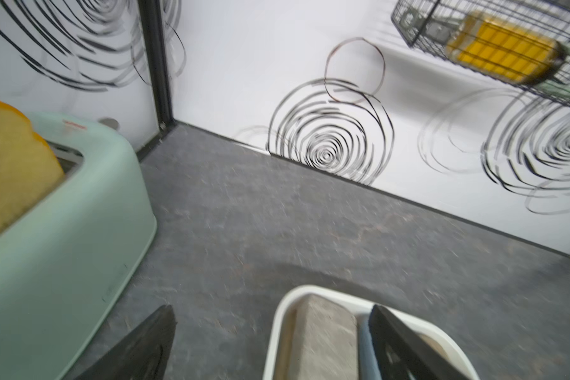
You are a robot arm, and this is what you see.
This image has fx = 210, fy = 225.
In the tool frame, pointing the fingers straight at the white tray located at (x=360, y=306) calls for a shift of 11 cm to the right and 15 cm down.
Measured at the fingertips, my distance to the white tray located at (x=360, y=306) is 22 cm.
